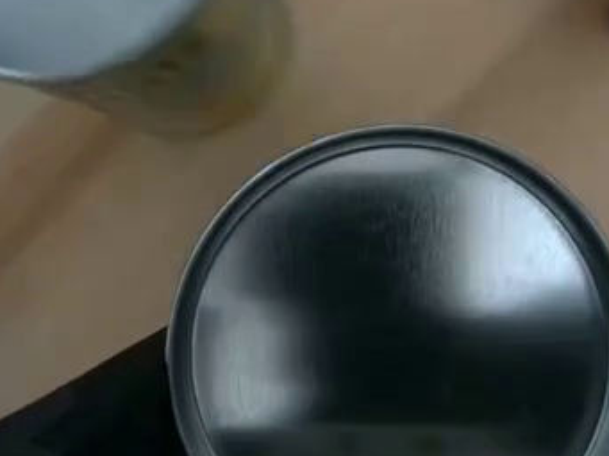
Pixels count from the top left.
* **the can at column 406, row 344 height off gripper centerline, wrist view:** 2 centimetres up.
